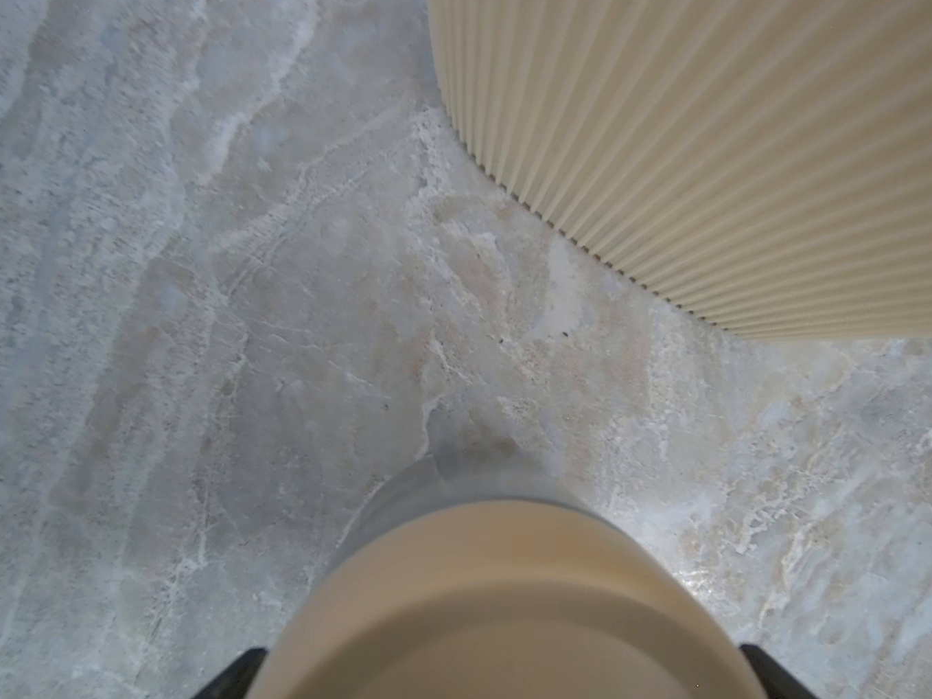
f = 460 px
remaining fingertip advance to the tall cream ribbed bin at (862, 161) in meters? 0.022m
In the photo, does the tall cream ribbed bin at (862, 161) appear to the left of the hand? no
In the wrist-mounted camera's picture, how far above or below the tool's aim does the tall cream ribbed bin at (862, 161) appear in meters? up 0.087m
